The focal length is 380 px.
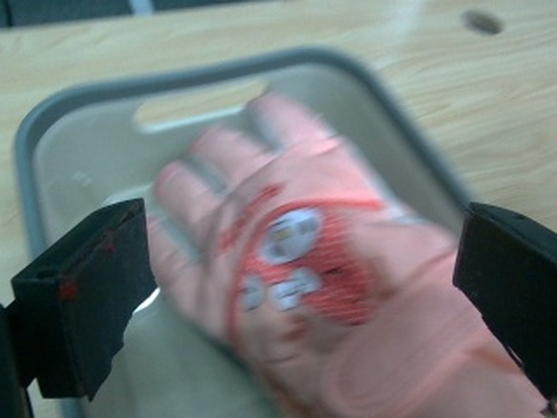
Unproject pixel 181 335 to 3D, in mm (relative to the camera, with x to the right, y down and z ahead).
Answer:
(-55, 72, 214)

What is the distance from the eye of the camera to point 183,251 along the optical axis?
20.5 cm

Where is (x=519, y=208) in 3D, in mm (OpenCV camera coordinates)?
(197, -1, 313)

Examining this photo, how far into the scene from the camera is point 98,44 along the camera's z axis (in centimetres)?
32.9

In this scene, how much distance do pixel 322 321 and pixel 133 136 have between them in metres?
0.149

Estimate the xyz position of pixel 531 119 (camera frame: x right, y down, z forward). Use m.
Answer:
(0.249, -0.088, 0.376)

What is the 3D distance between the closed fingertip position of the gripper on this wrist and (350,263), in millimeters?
52

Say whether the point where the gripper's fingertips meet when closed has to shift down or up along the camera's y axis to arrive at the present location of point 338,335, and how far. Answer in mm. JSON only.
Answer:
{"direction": "down", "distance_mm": 44}

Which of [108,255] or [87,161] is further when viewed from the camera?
[87,161]

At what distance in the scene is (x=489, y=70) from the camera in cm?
40.8

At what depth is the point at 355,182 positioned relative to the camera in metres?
0.177

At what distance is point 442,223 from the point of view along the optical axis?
0.201 m

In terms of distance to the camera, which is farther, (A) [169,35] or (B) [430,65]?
(B) [430,65]

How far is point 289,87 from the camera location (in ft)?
0.800

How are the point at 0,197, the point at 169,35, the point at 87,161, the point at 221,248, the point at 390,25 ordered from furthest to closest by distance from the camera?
the point at 390,25
the point at 169,35
the point at 0,197
the point at 87,161
the point at 221,248

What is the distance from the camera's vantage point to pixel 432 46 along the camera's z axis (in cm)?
41.4

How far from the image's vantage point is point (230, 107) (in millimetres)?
240

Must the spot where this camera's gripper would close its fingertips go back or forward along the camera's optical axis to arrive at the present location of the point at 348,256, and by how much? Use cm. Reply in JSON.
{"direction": "forward", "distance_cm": 4.4}

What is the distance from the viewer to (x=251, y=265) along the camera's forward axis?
176 mm

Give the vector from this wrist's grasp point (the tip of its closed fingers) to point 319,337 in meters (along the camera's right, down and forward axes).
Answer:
(0.011, 0.046, 0.044)

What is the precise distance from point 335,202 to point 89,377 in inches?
4.75

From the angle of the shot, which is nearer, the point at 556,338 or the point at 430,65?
the point at 556,338

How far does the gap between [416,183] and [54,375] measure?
0.192 meters

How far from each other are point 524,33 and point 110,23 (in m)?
0.467

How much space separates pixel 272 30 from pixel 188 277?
0.944ft

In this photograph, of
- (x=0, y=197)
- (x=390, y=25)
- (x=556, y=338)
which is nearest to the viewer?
(x=556, y=338)

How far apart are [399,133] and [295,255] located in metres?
0.101
